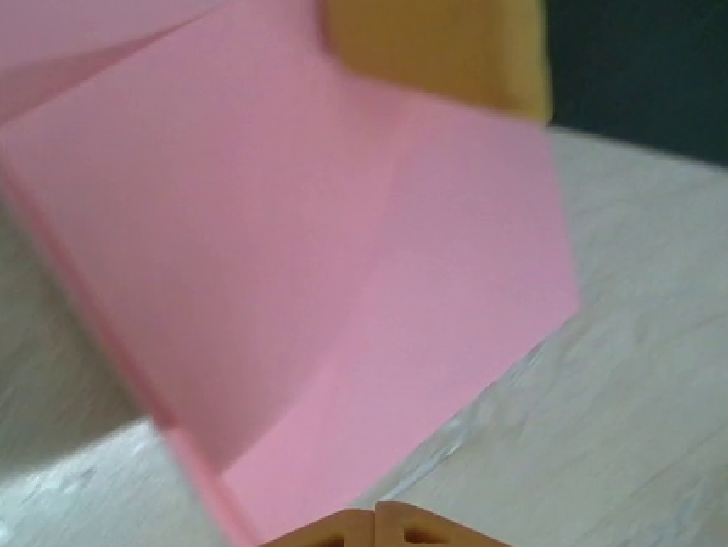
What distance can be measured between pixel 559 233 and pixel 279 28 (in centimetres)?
8.1

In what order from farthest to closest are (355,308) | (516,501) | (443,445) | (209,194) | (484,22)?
(516,501)
(443,445)
(355,308)
(209,194)
(484,22)

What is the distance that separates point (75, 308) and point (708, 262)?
17.2 cm

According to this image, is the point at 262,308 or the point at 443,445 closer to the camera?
the point at 262,308

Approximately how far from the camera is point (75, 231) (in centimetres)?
9.5

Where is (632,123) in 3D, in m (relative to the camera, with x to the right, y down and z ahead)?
(0.032, -0.018, 0.080)

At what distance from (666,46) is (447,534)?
2.48 inches

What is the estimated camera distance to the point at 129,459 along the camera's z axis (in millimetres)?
109

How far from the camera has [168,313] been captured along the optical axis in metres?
0.106

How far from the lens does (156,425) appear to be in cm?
11.0

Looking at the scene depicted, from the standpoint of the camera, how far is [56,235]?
94mm

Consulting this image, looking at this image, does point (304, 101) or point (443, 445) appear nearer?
point (304, 101)

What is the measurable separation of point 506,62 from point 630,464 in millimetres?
157

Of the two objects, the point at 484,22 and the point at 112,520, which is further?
the point at 112,520

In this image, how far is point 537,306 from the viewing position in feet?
0.508

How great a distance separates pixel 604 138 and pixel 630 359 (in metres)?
0.118

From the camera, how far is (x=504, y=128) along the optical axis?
0.445ft

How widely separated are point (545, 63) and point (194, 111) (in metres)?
0.052

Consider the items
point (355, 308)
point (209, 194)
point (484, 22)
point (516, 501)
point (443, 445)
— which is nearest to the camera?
point (484, 22)

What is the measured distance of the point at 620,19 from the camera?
7.6 centimetres

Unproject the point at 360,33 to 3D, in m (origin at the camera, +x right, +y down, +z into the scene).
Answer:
(0.000, -0.036, 0.102)

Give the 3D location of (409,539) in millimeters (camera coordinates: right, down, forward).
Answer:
(6, 33, 80)

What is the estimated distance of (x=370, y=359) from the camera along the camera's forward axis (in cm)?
13.2
